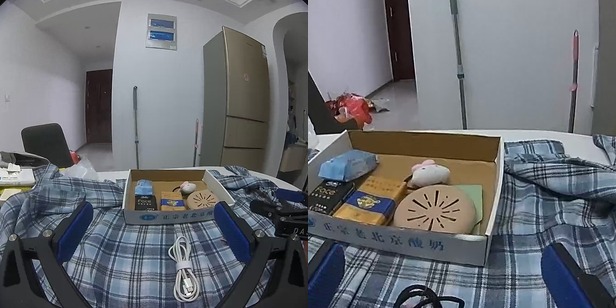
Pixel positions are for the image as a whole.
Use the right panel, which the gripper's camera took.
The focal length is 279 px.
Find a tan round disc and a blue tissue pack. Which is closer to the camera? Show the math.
Tan round disc: at (435, 210), depth ≈ 27.7 cm
Blue tissue pack: at (347, 167), depth ≈ 33.1 cm
Compare the depths: 27.7 < 33.1
Closer: tan round disc
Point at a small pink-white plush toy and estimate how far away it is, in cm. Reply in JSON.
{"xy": [429, 173], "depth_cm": 31.6}
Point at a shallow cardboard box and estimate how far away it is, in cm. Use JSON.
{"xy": [392, 236], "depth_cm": 23.9}
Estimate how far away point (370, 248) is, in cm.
26.3
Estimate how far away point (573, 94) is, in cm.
98.8
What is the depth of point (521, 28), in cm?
118.6
